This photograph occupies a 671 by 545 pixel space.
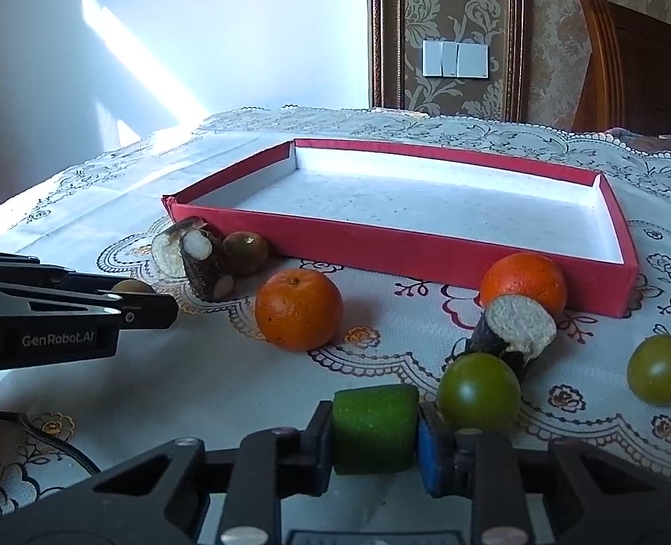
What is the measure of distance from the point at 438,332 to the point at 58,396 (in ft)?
0.640

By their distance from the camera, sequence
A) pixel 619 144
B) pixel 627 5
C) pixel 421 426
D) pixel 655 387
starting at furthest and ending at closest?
1. pixel 627 5
2. pixel 619 144
3. pixel 655 387
4. pixel 421 426

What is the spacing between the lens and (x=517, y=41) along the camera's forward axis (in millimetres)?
949

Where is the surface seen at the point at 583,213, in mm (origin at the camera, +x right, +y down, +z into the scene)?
(209, -54, 333)

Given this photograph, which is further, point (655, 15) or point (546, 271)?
point (655, 15)

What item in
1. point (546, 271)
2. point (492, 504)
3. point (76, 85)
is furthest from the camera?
point (76, 85)

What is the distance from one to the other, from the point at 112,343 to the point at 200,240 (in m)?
0.095

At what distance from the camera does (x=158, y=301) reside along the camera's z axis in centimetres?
20.2

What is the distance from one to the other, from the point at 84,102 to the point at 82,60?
106 mm

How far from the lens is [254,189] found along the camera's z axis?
40.3cm

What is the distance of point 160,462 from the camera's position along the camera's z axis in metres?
0.078

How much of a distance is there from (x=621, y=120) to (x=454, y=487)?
4.217 ft

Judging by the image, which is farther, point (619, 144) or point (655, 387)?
point (619, 144)

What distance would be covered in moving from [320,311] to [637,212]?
0.329m

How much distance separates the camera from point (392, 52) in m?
0.912

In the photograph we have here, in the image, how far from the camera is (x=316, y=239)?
0.278m

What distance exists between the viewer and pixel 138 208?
0.405m

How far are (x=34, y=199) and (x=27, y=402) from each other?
456mm

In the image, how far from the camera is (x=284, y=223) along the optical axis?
28.0cm

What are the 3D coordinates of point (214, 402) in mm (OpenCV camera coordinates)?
(-53, 56, 182)

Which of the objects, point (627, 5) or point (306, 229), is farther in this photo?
point (627, 5)

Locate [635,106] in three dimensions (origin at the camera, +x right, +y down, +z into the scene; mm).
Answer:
(843, -502, 999)

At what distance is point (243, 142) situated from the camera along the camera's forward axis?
598mm
